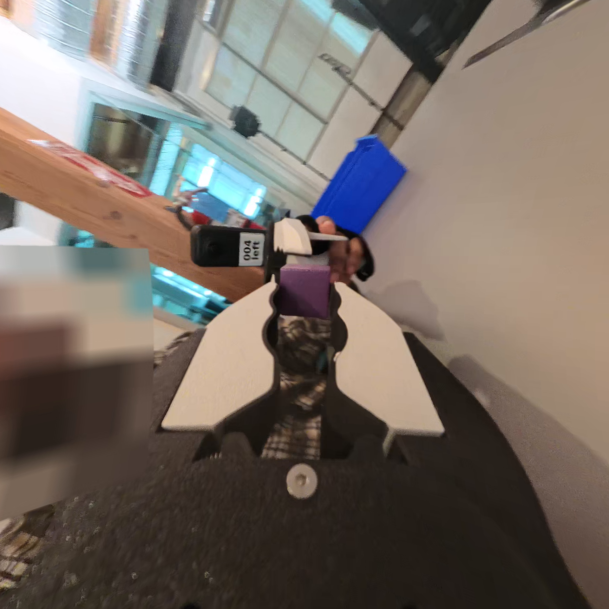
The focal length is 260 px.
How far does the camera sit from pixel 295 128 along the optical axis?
4571 mm

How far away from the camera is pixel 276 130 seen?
180.61 inches

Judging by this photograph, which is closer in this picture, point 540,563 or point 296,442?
point 540,563

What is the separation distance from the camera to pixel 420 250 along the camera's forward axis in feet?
1.255

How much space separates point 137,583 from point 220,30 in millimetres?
5876

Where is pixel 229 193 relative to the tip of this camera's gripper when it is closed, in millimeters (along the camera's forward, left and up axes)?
(4657, 1409, 2080)

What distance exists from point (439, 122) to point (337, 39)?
203.21 inches

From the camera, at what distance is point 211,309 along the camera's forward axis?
4.339 metres

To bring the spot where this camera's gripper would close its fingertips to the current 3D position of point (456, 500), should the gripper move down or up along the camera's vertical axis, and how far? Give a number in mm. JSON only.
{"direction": "down", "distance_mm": 45}

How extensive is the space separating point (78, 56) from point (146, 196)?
7.747ft

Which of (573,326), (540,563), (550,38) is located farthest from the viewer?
(550,38)

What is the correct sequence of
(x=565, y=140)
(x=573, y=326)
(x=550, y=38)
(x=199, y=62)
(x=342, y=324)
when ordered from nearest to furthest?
(x=342, y=324) → (x=573, y=326) → (x=565, y=140) → (x=550, y=38) → (x=199, y=62)

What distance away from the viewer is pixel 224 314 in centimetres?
10.1

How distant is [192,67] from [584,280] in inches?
223.65

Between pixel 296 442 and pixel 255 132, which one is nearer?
pixel 296 442

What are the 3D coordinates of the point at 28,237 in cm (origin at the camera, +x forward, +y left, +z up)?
(213.5, 231.0, 56.3)

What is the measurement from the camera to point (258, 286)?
0.930 meters

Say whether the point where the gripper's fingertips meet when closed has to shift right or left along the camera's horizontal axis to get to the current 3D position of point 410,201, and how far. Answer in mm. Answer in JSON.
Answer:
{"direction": "right", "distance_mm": 199}

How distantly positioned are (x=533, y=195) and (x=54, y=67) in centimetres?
276.4

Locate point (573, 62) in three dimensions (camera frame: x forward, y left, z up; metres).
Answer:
(0.292, -0.308, 0.276)

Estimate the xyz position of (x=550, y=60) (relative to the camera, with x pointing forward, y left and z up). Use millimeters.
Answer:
(326, -314, 311)

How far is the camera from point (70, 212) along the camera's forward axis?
31.22 inches

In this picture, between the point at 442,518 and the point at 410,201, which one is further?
the point at 410,201

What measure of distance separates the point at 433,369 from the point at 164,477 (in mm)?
75

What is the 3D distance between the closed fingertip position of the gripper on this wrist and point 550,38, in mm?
526

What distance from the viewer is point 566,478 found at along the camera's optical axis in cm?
15.2

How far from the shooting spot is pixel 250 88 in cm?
428.9
